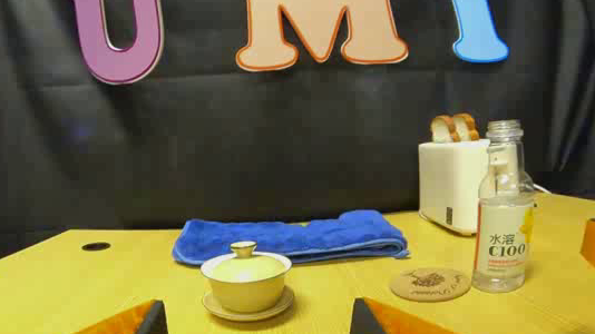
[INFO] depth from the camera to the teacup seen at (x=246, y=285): 11.3 in
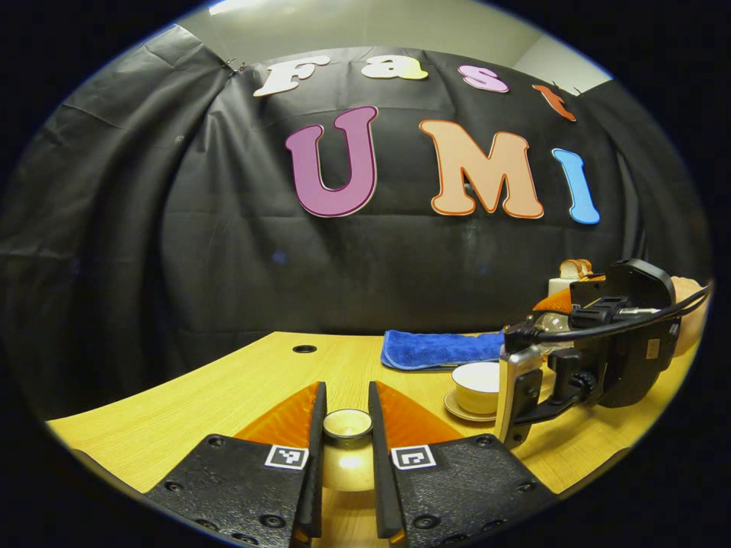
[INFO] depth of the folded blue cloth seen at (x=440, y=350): 14.7 in
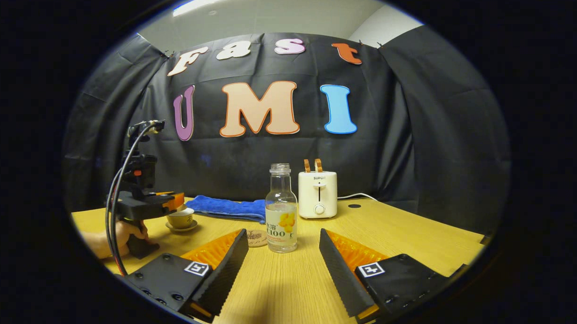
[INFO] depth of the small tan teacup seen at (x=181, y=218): 11.3 in
